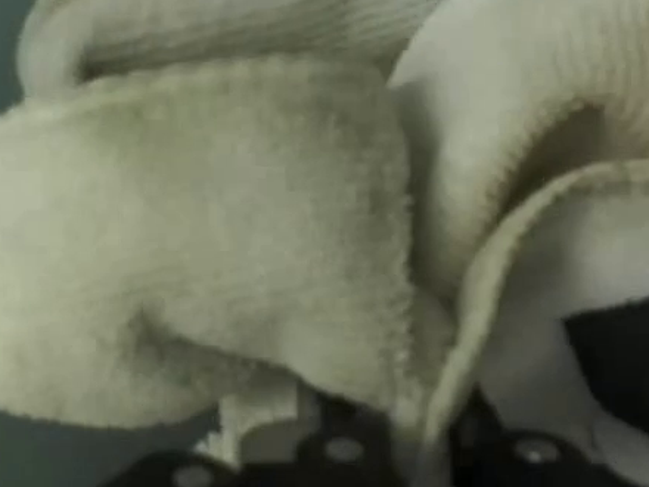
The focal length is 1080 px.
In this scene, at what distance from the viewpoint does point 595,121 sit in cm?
14.8

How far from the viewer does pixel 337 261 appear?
145 millimetres

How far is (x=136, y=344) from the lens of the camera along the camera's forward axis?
157 mm

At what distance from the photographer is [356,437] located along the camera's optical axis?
0.13m

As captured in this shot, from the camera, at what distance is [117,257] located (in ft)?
0.49

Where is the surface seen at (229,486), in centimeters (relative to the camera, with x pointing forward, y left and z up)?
(11.9, 1.1, -2.7)

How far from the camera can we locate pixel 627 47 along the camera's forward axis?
0.14 meters

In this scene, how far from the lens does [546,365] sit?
16.3 cm

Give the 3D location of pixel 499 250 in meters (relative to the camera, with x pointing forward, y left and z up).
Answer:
(0.146, -0.022, -0.001)

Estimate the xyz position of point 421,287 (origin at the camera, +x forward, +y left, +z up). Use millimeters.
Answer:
(152, -13, -6)

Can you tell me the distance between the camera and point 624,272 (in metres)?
0.15

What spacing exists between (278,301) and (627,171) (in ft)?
0.15

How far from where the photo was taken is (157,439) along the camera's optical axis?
205mm

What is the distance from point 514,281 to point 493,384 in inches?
0.59

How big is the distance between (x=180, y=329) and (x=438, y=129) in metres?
0.05

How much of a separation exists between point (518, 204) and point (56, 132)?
0.06 m

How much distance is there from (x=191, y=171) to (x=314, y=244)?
0.02m

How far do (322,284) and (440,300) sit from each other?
0.70 inches
